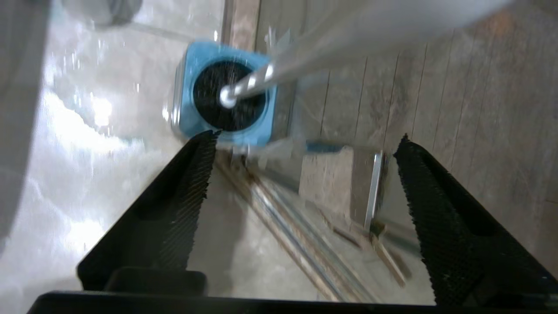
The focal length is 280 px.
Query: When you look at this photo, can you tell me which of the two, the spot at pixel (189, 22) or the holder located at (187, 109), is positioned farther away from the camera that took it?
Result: the spot at pixel (189, 22)
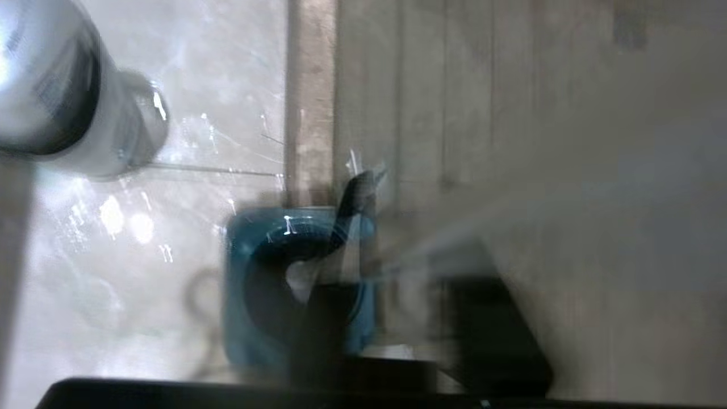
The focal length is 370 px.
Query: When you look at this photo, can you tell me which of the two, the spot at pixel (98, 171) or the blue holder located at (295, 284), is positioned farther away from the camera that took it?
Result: the spot at pixel (98, 171)
